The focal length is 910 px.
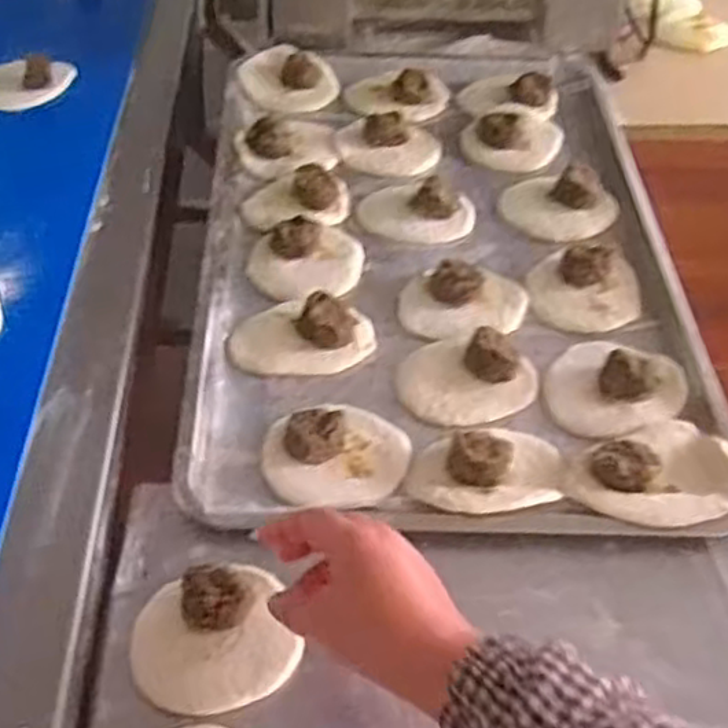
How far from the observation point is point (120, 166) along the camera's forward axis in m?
0.86

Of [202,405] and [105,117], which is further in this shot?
[105,117]

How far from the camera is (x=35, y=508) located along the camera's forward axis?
55.4cm

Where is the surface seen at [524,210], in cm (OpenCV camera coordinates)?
(14.6, -14.1, 84.5)

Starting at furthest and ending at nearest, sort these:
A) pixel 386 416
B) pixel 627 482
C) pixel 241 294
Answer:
pixel 241 294
pixel 386 416
pixel 627 482

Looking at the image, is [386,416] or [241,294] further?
[241,294]

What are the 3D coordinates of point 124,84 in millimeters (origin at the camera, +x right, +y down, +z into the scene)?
(-268, -313, 995)

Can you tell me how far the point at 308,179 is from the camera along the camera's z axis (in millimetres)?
833

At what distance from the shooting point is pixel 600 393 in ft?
2.28

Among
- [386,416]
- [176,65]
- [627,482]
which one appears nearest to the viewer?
[627,482]

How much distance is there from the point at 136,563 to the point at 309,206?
385mm

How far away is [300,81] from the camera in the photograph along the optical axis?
3.161 feet

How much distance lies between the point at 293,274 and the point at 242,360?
0.11 m

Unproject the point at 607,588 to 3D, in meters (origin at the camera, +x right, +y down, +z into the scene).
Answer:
(0.153, 0.141, 0.589)

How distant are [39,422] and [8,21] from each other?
78.2cm

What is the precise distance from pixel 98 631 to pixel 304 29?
726 millimetres

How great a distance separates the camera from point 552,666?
0.38 metres

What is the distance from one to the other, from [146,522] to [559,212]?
1.529ft

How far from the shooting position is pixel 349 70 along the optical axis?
1.09 meters

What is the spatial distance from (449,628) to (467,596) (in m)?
0.13

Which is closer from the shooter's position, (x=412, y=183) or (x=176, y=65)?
(x=412, y=183)

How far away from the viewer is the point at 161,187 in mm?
850

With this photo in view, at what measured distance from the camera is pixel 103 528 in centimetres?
56.7
